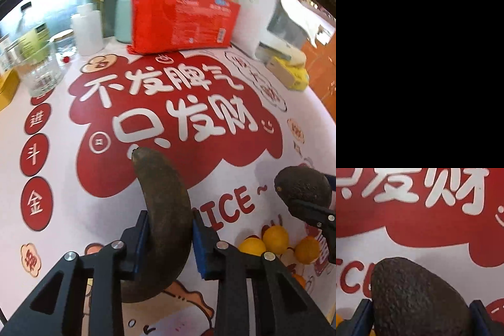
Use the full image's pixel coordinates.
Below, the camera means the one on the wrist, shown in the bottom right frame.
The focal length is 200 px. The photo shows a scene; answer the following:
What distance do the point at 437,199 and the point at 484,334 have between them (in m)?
0.15

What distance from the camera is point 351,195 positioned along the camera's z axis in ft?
0.70

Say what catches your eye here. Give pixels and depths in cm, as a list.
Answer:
- dark avocado (420, 320): 9.0 cm

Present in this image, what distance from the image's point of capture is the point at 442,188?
0.668 feet

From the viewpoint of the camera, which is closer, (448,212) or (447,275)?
(447,275)

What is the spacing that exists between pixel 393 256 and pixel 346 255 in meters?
0.05

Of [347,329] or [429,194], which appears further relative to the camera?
[429,194]

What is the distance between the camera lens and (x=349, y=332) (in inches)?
3.24

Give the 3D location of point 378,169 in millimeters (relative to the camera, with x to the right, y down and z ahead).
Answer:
(-51, -101, 224)

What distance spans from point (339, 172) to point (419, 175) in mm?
109

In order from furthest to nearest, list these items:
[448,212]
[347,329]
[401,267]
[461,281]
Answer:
[448,212]
[461,281]
[401,267]
[347,329]

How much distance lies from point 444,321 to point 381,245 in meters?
0.12

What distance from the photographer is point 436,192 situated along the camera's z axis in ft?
0.66

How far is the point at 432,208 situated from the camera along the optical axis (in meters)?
0.20

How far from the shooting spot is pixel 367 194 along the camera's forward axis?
0.21 m

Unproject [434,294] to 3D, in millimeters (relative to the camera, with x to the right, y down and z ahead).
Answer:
(7, 21, 97)

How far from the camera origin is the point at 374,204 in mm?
205

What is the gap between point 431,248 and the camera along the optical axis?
7.10 inches
